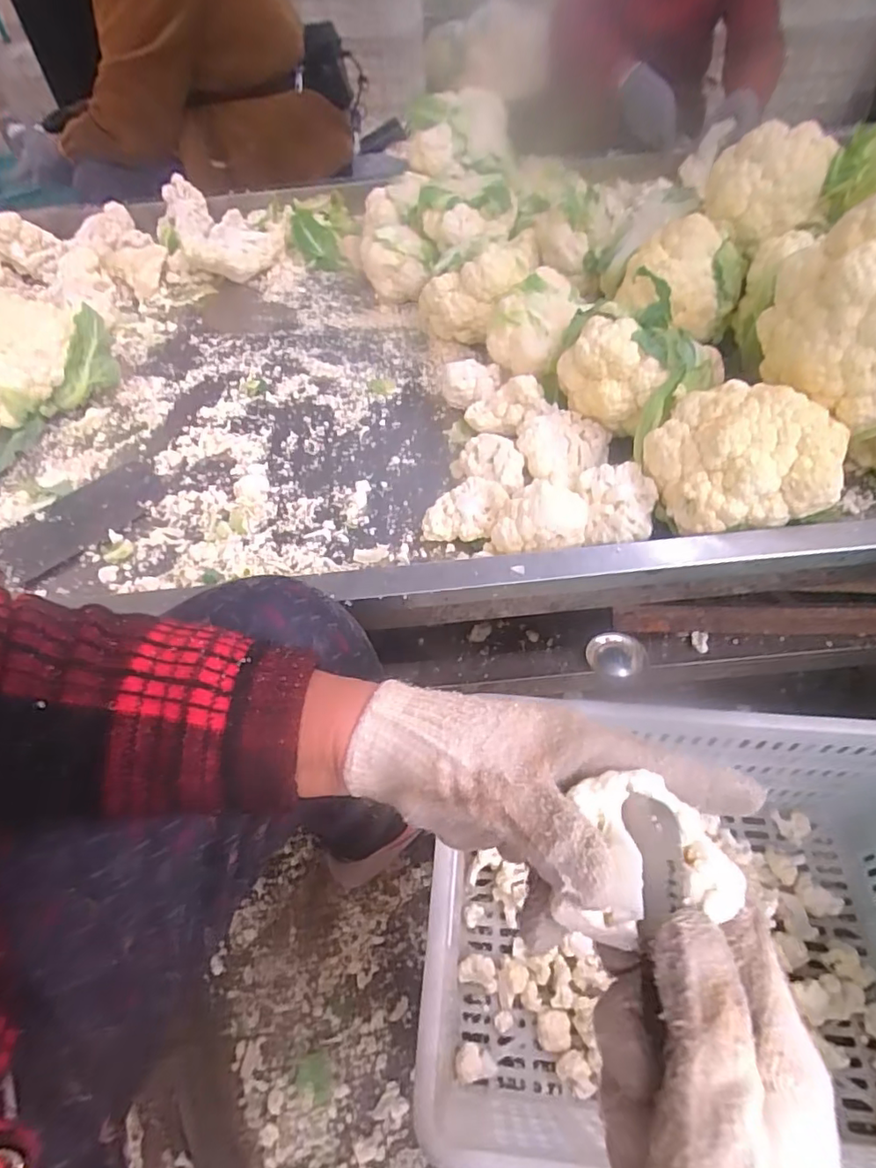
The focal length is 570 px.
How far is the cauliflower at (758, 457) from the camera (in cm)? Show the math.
Opposite edges: (643, 450), (848, 450)
Real size ~ 18.1 cm
Size in the image = 848 - 643 = 205 px
Depth = focal length * real size / size in the image = 570 * 18.1 / 205 = 50.3 cm
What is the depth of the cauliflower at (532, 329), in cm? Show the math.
Opposite edges: (555, 270), (510, 375)
Real size ~ 14.1 cm
Size in the image = sqrt((555 - 510)**2 + (375 - 270)**2) = 114 px
Depth = focal length * real size / size in the image = 570 * 14.1 / 114 = 70.5 cm
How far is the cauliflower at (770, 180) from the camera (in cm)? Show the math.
Opposite edges: (717, 226), (819, 124)
Real size ~ 16.7 cm
Size in the image = sqrt((819 - 717)**2 + (226 - 124)**2) = 144 px
Depth = focal length * real size / size in the image = 570 * 16.7 / 144 = 66.1 cm
